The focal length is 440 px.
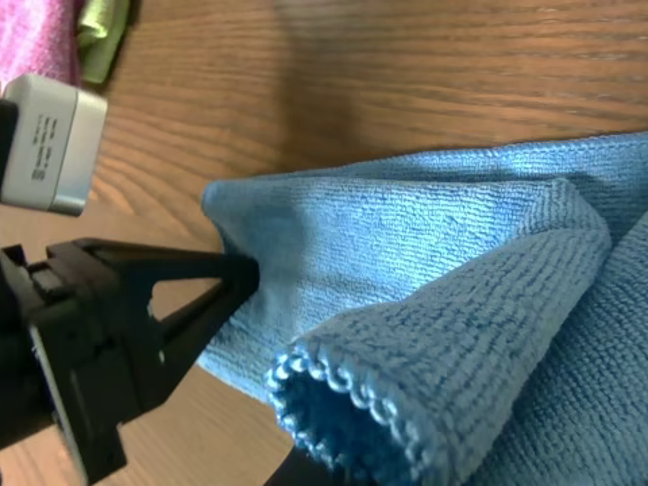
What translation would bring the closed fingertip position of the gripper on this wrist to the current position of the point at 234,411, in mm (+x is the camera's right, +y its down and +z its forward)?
(-55, 57, 149)

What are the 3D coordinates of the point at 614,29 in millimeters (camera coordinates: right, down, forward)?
(95, -70, 135)

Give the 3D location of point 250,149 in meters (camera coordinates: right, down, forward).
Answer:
(-0.041, -0.052, 0.248)

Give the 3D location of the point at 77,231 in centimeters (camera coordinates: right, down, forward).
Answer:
(-20.9, -1.0, 38.7)

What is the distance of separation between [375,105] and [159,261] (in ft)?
0.372

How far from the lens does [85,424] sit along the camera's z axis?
141mm

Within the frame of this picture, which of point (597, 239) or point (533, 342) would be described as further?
point (597, 239)

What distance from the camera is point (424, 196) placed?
16.2 centimetres

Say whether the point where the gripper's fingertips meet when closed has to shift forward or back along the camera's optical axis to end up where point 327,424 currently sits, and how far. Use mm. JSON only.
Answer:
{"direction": "back", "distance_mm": 26}

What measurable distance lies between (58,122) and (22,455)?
16.64 inches

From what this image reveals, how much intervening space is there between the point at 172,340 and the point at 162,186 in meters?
0.143

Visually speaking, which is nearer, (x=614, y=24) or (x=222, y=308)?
(x=614, y=24)

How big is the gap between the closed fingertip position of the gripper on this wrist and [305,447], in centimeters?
3.1

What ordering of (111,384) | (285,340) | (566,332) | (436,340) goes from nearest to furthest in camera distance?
(436,340)
(566,332)
(111,384)
(285,340)

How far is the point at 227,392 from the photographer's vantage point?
0.813 ft

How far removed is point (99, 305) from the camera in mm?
144

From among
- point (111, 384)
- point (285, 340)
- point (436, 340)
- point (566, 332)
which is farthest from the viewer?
point (285, 340)

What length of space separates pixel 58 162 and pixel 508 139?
153 millimetres

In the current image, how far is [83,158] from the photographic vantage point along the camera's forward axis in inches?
5.94

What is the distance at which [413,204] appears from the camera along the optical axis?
0.164 m

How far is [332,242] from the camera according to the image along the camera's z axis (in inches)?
7.48

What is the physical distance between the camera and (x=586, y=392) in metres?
0.083

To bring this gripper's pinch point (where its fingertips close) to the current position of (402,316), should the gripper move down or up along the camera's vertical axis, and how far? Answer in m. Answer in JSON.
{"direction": "up", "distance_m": 0.022}

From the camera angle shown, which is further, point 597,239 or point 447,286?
point 597,239

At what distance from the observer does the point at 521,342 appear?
7.6 centimetres

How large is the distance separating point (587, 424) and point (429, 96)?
0.447 ft

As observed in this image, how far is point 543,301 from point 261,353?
0.156m
